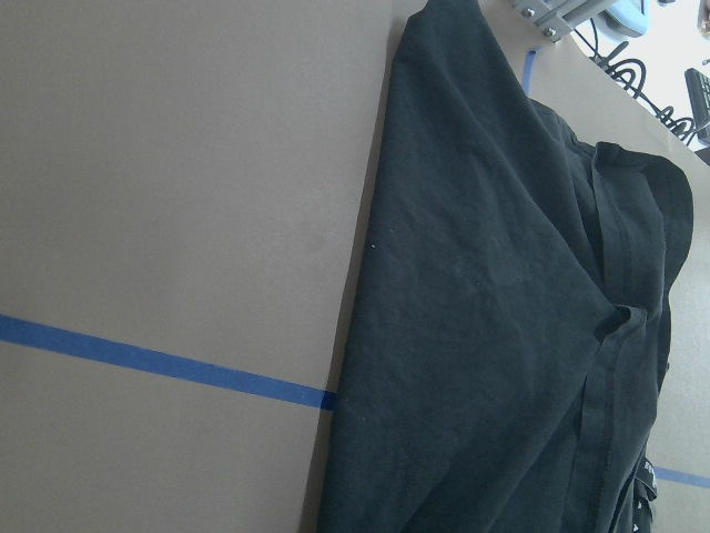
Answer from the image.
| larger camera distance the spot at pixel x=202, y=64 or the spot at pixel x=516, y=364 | the spot at pixel x=516, y=364 |
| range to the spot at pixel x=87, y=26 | 250 mm |
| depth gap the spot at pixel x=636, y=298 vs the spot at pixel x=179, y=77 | 203 mm |
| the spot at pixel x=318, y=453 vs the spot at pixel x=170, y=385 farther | the spot at pixel x=318, y=453 |
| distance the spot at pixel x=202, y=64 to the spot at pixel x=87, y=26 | 57 mm |
